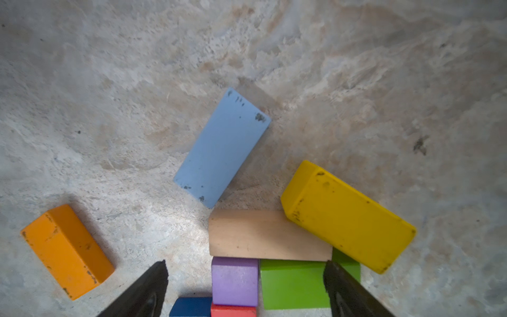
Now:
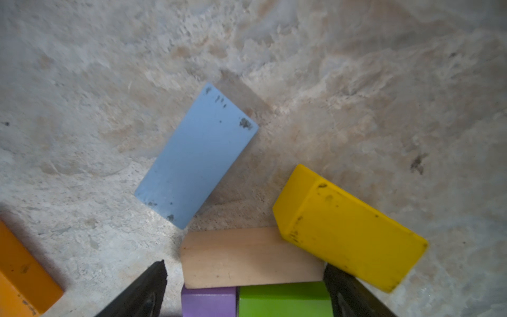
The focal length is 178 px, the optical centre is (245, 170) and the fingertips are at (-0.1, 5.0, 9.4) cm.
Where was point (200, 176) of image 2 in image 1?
[225, 162]
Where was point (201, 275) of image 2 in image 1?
[224, 245]
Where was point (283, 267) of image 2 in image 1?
[295, 241]
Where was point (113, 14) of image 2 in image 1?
[156, 43]
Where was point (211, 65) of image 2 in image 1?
[230, 74]
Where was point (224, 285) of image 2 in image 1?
[243, 256]
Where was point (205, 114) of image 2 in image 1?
[228, 112]
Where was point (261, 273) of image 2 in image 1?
[275, 248]
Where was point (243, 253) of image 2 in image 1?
[260, 228]
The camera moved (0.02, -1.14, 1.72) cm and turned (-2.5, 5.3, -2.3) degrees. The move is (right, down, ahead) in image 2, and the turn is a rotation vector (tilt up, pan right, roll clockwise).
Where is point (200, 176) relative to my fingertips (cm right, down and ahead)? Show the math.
In image 1: (225, 162)
Lens distortion: small
With the camera's turn undone = (225, 162) rotated by (2.5, -5.3, 2.3) degrees = (209, 153)
Disparity in y = 153 - 176 = -23 px
Pixels from centre = 153 - 170 = -17 px
Depth = (focal length * move down - pixels from centre * move ahead) / disparity = (178 * (-1.14) - (-17) * 1.72) / (-23) = (-202.92 - (-29.24)) / (-23) = -173.68 / (-23) = 7.6 cm
Right of the camera = (x - centre x) * depth / focal length = (200 - 245) * 7.6 / 178 = -1.9 cm
Down from the camera = (y - centre y) * depth / focal length = (176 - 170) * 7.6 / 178 = 0.3 cm
Offset = (right, down, depth) - fingertips = (-1.9, 0.3, 7.6) - (-0.1, 5.0, 9.4) = (-1.8, -4.7, -1.8) cm
If I closed now, would that point be between the fingertips? no
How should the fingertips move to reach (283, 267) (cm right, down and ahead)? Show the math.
In image 1: (295, 241)
Lens distortion: small
With the camera's turn undone = (295, 241) rotated by (2.5, -5.3, 2.3) degrees = (274, 232)
Disparity in y = 232 - 267 = -35 px
Pixels from centre = 232 - 170 = 62 px
Depth = (focal length * move down - pixels from centre * move ahead) / disparity = (178 * (-1.14) - 62 * 1.72) / (-35) = (-202.92 - 106.64) / (-35) = -309.56 / (-35) = 8.8 cm
Right of the camera ~ 1.9 cm
Down from the camera ~ 4.5 cm
Offset = (right, down, depth) - fingertips = (1.9, 4.5, 8.8) - (-0.1, 5.0, 9.4) = (2.0, -0.5, -0.6) cm
If I closed now, would that point be between the fingertips? maybe
